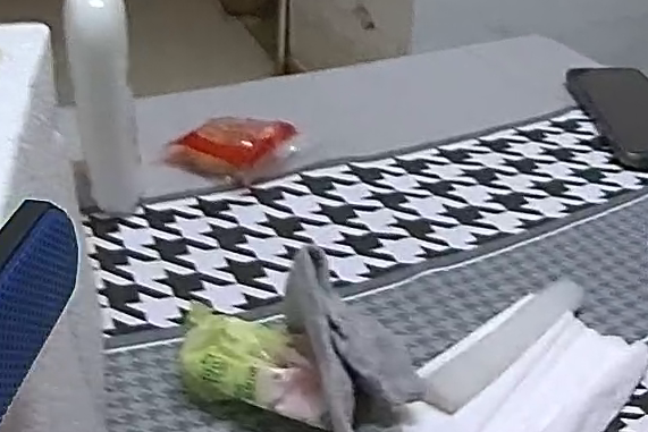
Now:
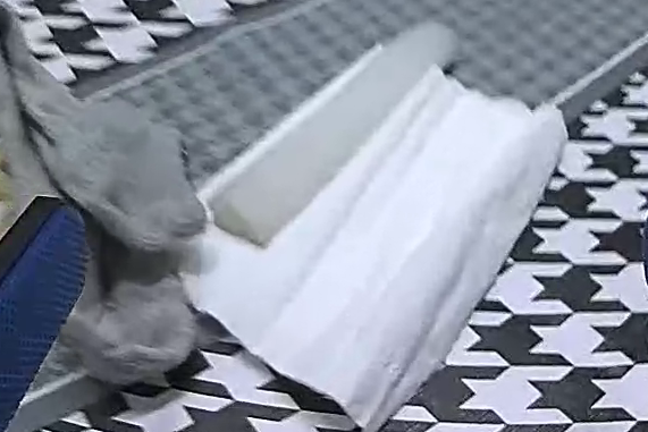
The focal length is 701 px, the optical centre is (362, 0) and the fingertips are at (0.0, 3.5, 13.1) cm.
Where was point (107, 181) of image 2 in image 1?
[378, 364]
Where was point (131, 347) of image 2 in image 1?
out of view
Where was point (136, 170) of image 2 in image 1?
[385, 359]
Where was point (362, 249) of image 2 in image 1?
[515, 419]
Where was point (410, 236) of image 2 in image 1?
[546, 413]
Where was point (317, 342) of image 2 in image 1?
out of view
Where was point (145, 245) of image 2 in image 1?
[392, 404]
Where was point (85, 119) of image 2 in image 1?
[361, 325]
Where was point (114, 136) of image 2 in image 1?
[376, 338]
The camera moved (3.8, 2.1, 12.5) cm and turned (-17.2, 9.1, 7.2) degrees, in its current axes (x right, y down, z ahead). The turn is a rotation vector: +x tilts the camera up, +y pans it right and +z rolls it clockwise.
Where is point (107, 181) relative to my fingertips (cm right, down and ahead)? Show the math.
In image 1: (378, 364)
Lens distortion: too large to triangulate
Depth ~ 15.7 cm
Right of the camera ~ -6.2 cm
Down from the camera ~ 4.4 cm
From the fingertips = (right, down, depth) - fingertips = (-6.2, 4.4, 15.7) - (0.0, 3.5, 13.1) = (-6.2, 0.9, 2.6) cm
Would the fingertips close on that exact spot? no
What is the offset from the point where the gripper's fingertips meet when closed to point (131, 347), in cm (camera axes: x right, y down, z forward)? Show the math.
In image 1: out of view, so can't triangulate
Depth ~ 14.1 cm
Right of the camera ~ -5.3 cm
Down from the camera ~ 8.0 cm
From the fingertips = (right, down, depth) - fingertips = (-5.3, 8.0, 14.1) - (0.0, 3.5, 13.1) = (-5.3, 4.5, 1.0) cm
Would the fingertips close on that exact spot? no
